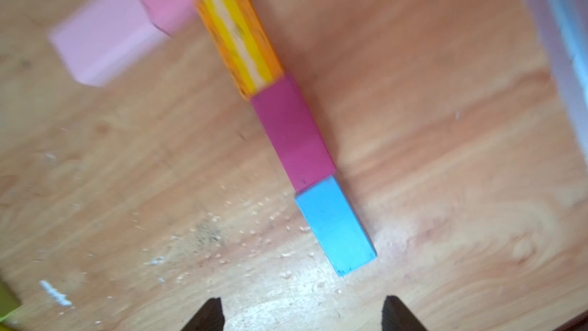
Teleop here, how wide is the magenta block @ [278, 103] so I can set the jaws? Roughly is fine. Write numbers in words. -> Three centimetres
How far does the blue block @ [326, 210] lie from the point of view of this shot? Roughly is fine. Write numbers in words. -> Fifteen centimetres
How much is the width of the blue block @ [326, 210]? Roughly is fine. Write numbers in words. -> Three centimetres
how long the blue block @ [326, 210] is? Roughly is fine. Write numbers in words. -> Six centimetres
